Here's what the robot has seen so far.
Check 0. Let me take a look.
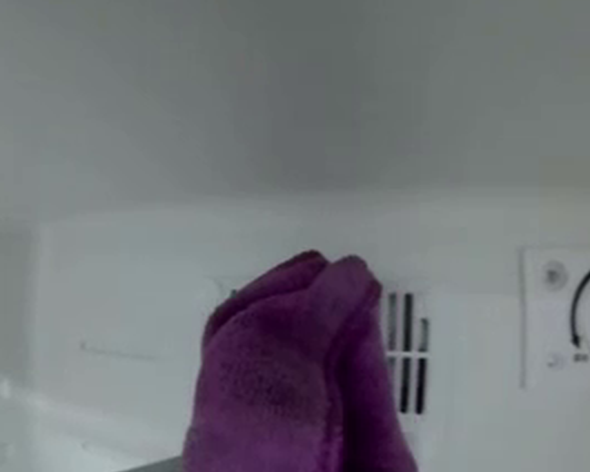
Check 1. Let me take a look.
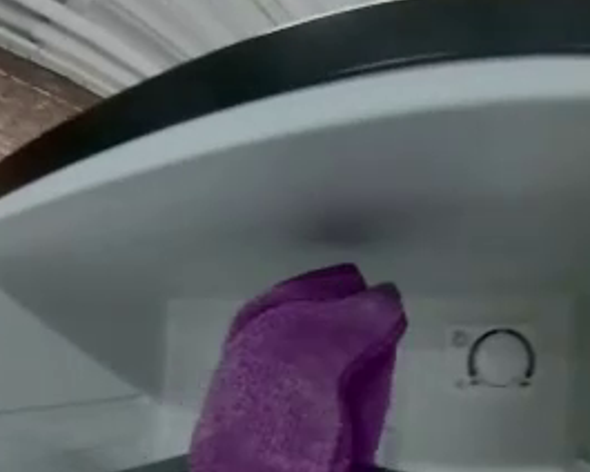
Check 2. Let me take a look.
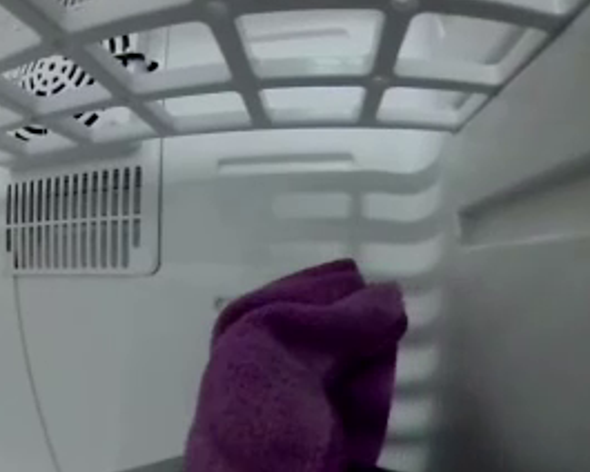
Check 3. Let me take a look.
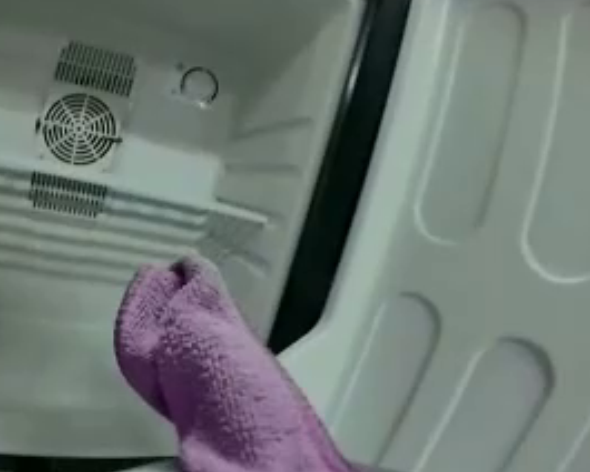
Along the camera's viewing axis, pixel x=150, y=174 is 0.369 meters out.
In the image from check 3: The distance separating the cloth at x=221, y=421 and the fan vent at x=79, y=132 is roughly 0.362 meters.
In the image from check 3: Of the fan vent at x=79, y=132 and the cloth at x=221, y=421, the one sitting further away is the fan vent.
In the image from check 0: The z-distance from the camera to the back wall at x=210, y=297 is 0.129 meters.
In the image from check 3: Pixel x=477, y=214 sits 0.162 meters from the camera.
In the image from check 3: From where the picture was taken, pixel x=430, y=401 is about 0.157 meters away.
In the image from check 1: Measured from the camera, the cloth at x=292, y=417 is 0.071 meters away.
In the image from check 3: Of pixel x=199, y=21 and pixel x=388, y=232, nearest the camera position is pixel x=388, y=232.
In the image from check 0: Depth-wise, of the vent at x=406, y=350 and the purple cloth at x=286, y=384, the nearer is the purple cloth.
